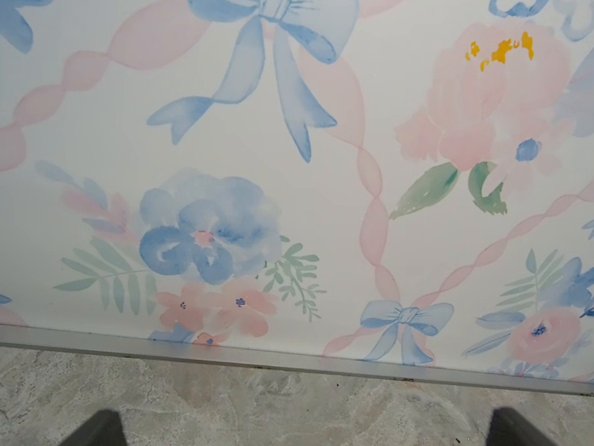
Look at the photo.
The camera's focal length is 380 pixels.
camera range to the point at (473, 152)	41.9 cm
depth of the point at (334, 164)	39.9 cm
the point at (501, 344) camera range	61.5 cm
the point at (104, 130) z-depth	34.5 cm
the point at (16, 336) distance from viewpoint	42.4 cm
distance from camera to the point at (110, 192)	37.7 cm
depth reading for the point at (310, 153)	38.8 cm
